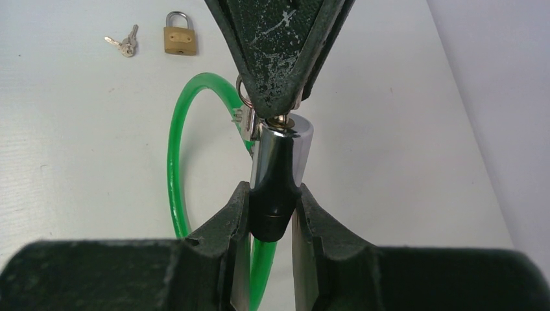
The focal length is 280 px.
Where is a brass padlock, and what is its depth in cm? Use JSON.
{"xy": [180, 43], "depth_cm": 34.1}
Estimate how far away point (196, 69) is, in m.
0.353
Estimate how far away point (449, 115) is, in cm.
51.4
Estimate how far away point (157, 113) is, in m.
0.323
